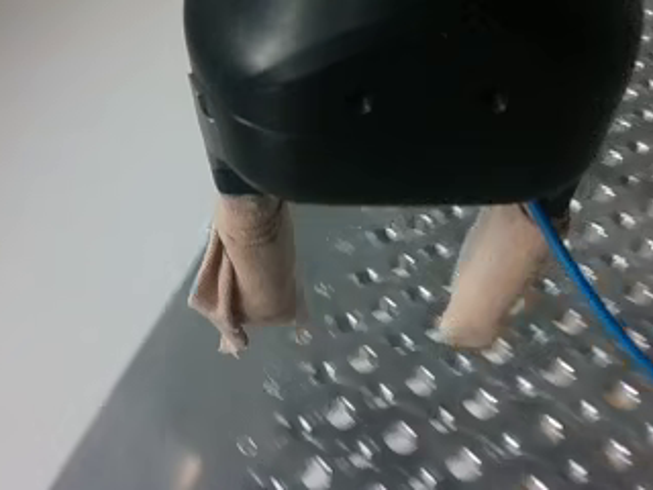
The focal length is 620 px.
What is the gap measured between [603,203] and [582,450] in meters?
0.10

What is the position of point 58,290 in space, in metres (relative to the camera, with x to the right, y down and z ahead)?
(-0.098, 0.017, 0.230)

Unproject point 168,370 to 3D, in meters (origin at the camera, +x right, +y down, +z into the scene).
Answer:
(-0.053, 0.042, 0.208)

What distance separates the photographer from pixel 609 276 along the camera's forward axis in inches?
8.71

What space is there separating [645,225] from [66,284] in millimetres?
217

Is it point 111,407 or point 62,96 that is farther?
point 62,96

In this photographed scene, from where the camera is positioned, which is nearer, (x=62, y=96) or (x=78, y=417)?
(x=78, y=417)

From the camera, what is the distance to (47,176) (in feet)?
0.86

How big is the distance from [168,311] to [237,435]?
5.3 cm

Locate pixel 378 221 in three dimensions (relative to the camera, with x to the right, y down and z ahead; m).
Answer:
(0.020, -0.009, 0.240)

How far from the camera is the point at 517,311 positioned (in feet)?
0.70

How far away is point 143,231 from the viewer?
0.24 metres

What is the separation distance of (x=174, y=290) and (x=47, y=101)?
4.89 inches

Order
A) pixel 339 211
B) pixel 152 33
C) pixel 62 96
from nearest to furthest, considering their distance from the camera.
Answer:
1. pixel 339 211
2. pixel 62 96
3. pixel 152 33

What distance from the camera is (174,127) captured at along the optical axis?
0.903 feet

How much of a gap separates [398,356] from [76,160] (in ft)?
0.53

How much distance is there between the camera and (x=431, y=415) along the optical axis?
7.65 inches

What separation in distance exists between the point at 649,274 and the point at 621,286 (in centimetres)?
1.2

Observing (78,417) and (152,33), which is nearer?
(78,417)

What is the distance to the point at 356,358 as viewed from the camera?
0.21m

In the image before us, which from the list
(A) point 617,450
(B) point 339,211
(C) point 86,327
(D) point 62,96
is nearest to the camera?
(A) point 617,450

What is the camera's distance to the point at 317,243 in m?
0.23

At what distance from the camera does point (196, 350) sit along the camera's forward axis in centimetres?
21.2
